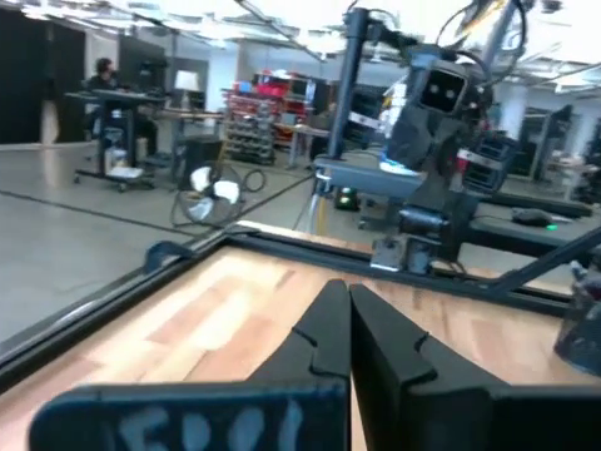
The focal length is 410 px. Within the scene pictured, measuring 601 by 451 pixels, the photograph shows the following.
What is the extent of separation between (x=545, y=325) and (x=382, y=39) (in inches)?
31.37

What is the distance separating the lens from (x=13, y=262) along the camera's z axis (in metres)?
2.383

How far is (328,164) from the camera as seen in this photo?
108.7cm

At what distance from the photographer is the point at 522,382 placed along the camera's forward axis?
49.8 centimetres

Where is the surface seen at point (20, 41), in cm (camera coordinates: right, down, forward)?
(-307.6, -202.0, 455.3)

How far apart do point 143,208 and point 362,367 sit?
391.1 cm

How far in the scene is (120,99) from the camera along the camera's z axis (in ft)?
13.488

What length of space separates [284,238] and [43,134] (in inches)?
205.66

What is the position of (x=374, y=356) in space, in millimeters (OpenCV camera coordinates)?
(14, 24, 75)

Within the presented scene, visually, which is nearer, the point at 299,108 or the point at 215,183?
the point at 215,183

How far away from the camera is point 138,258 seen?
264.9cm

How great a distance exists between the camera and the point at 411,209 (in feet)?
2.273

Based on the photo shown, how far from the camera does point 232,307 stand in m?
0.563

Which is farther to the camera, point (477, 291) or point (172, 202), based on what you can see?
point (172, 202)

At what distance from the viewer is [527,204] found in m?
1.224

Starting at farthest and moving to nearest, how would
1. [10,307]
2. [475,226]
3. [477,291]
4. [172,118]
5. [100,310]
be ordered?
[172,118], [10,307], [475,226], [477,291], [100,310]

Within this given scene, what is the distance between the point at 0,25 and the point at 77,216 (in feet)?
8.695

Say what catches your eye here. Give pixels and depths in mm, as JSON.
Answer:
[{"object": "cup", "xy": [594, 337], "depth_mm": 506}]
